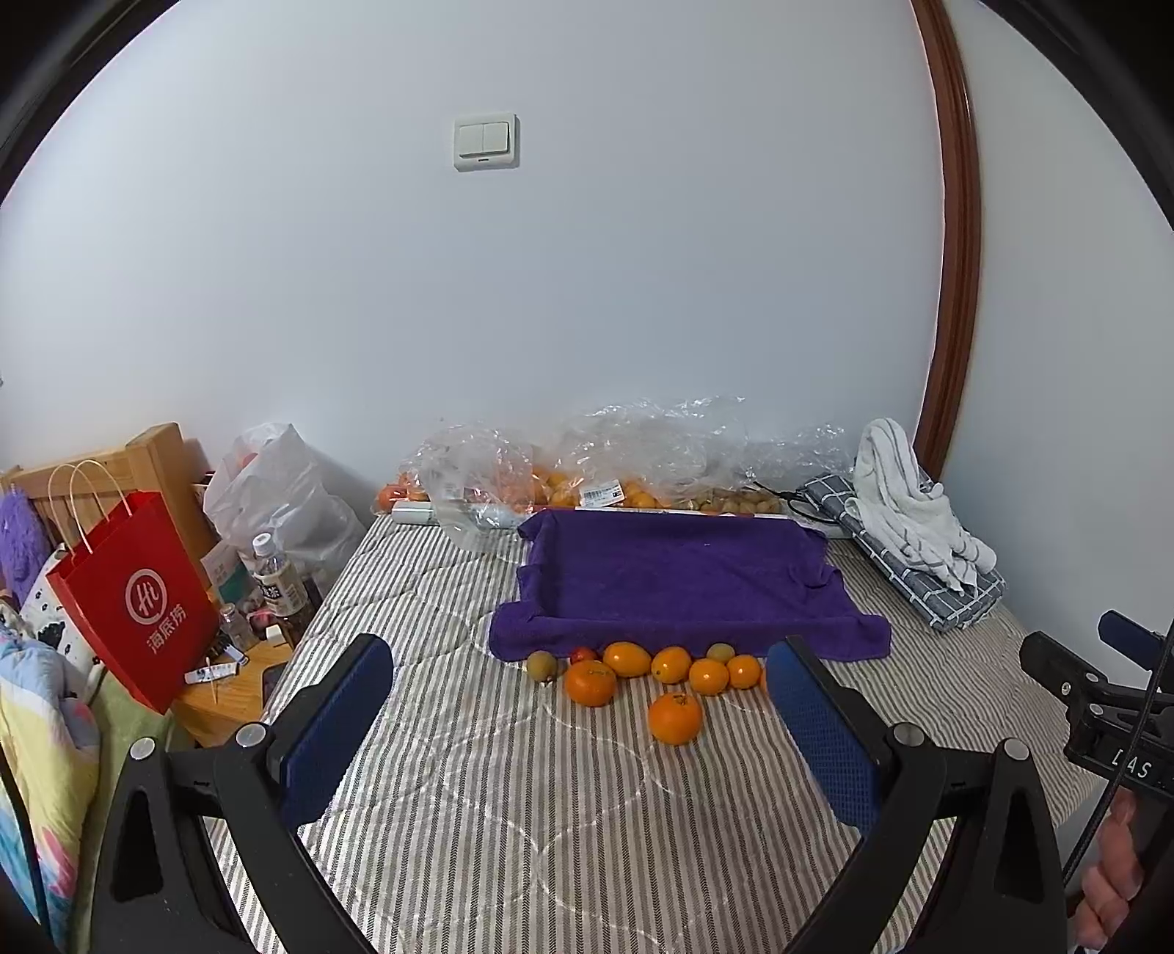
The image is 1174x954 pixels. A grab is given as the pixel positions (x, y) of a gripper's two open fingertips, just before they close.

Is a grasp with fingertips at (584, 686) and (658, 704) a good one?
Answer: No

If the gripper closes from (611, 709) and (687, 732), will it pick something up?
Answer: No

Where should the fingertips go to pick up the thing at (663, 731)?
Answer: [[633, 718], [710, 738]]

